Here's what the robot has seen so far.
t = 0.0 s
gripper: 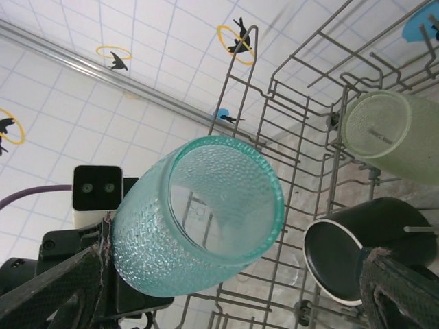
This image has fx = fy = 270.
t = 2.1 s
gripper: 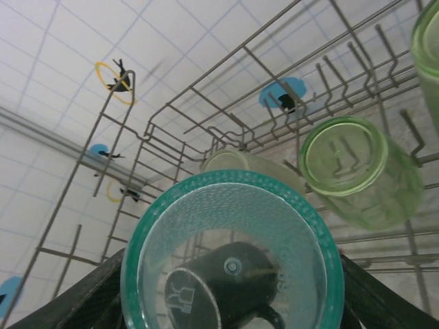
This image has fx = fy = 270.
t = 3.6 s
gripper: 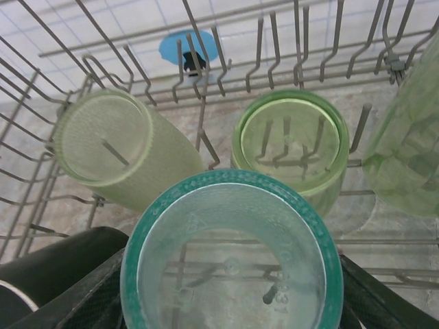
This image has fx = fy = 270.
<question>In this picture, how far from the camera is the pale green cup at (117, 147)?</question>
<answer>About 0.152 m from the camera.</answer>
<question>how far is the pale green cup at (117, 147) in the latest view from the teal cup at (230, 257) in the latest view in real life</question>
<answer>Approximately 0.092 m.</answer>
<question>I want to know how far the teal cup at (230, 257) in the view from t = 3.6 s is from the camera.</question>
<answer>Maybe 0.101 m.</answer>
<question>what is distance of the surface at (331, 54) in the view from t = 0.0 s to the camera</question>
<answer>0.476 m.</answer>
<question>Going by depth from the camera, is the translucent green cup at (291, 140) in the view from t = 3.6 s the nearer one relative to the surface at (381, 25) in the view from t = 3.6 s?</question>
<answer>yep</answer>
